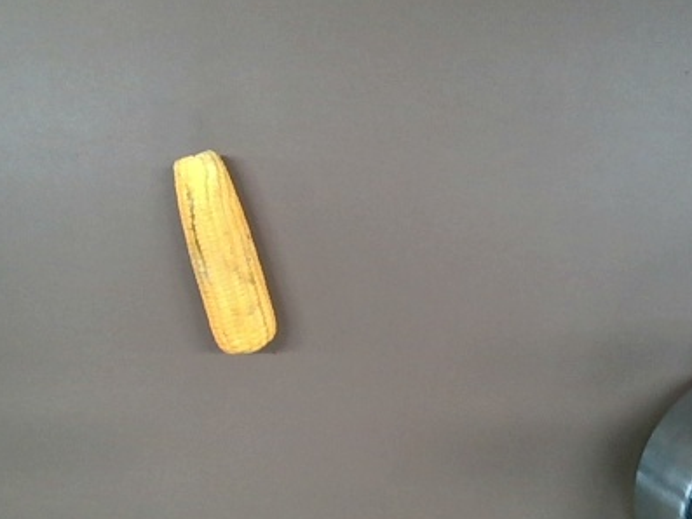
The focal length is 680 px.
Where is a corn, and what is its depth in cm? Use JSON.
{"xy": [215, 225], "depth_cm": 49.8}
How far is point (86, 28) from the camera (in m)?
0.52
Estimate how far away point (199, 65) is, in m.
0.52
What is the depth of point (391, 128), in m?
0.52
